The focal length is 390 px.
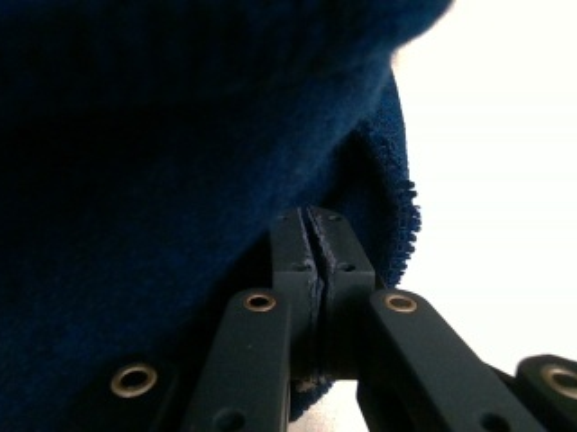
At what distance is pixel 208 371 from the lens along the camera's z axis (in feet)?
0.180

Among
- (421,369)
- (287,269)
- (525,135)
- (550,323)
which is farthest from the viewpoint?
(525,135)

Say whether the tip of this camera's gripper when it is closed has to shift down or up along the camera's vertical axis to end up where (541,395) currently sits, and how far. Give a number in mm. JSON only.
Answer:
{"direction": "down", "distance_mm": 17}

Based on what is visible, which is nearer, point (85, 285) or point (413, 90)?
point (85, 285)

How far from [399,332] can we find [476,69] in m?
0.130

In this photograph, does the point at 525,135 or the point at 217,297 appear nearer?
the point at 217,297

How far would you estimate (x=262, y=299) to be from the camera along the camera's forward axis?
73 mm

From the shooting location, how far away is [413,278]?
12.0cm

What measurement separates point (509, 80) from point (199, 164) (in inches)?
5.33

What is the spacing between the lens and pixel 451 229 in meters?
0.131

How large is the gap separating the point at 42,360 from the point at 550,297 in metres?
0.147

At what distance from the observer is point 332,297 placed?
7.9cm

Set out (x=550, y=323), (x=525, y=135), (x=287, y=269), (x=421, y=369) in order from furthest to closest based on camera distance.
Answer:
1. (x=525, y=135)
2. (x=550, y=323)
3. (x=287, y=269)
4. (x=421, y=369)

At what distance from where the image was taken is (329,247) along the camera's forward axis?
0.285ft

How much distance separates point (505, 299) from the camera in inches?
5.04

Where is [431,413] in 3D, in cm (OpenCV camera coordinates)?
(1.8, 2.5, 4.9)

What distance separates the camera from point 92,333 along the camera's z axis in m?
0.080

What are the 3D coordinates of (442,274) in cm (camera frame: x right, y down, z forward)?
(4.9, 1.9, 12.6)

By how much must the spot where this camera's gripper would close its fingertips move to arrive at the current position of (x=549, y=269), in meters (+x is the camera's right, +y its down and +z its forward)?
(0.083, 0.010, 0.021)

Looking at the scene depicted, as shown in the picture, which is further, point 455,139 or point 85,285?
point 455,139

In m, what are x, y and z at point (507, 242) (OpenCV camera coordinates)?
(0.073, 0.009, 0.134)

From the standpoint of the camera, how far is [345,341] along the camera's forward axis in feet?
0.263

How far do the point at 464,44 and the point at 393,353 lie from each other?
14.1 cm

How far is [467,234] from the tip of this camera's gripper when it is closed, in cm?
5.8

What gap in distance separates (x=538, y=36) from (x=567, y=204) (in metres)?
0.073

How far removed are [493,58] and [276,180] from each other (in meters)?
0.120

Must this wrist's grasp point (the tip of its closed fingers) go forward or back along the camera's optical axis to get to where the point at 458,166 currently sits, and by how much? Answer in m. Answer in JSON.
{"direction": "forward", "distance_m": 0.025}
